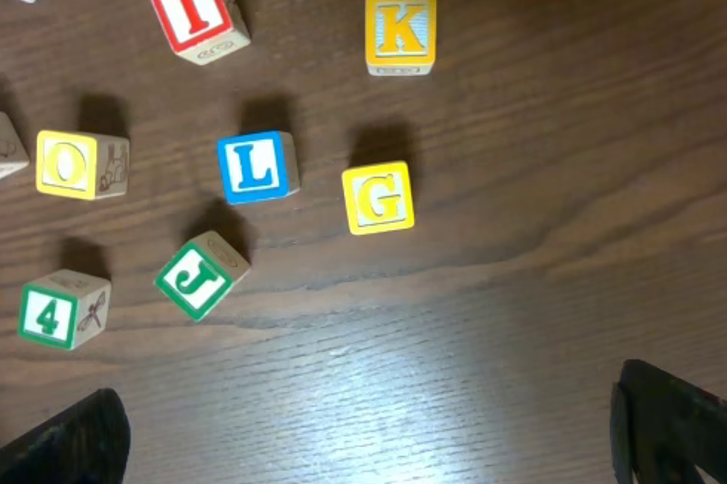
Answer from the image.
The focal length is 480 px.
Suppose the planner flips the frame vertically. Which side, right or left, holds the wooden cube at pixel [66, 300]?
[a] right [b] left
b
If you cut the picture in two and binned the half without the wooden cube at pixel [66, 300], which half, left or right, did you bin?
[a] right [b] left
a
